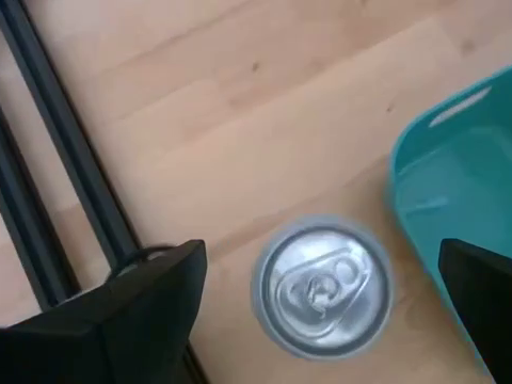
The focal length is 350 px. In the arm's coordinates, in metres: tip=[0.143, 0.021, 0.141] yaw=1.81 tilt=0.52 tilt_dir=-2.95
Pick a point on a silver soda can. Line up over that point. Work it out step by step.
Silver soda can: pixel (321, 288)
Spot straight below the gripper: (313, 255)
Offset right in the image ≈ 0.003 m
Offset up in the image ≈ -0.013 m
Image right, in the arm's axes = (cos(yaw), sin(yaw)) = (cos(1.81), sin(1.81)) = (-0.237, 0.972)
Image up, in the arm's axes = (-sin(yaw), cos(yaw)) = (-0.972, -0.237)
Move = offset right × image right + offset up × image up = 0.003 × (-0.237, 0.972) + (-0.013) × (-0.972, -0.237) = (0.012, 0.006) m
New position = tip + move = (0.143, 0.021) + (0.012, 0.006) = (0.155, 0.027) m
Length of the move = √(0.012² + 0.006²) = 0.013 m
Already lined up (within 0.02 m)? 0.013 < 0.02, so yes
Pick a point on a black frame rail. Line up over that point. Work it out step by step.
Black frame rail: pixel (89, 184)
Spot straight below the gripper: (313, 255)
Offset right in the image ≈ -0.159 m
Offset up in the image ≈ 0.053 m
Image right, in the arm's axes = (cos(yaw), sin(yaw)) = (cos(1.81), sin(1.81)) = (-0.237, 0.972)
Image up, in the arm's axes = (-sin(yaw), cos(yaw)) = (-0.972, -0.237)
Move = offset right × image right + offset up × image up = -0.159 × (-0.237, 0.972) + 0.053 × (-0.972, -0.237) = (-0.014, -0.167) m
New position = tip + move = (0.143, 0.021) + (-0.014, -0.167) = (0.129, -0.146) m
Length of the move = √((-0.014)² + (-0.167)²) = 0.168 m
Already lined up (within 0.02 m)? 0.168 ≥ 0.02, so no
